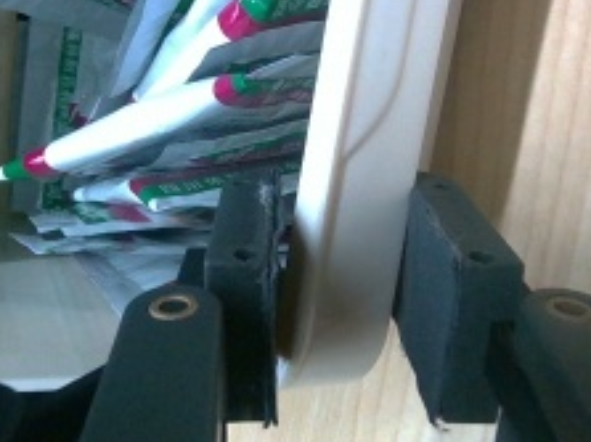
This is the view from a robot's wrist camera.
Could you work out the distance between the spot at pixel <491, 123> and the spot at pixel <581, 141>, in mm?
Close to 24 millimetres.
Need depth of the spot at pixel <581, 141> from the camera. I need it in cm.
It's about 11.6 centimetres away.
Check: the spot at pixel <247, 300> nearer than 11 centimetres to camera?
yes
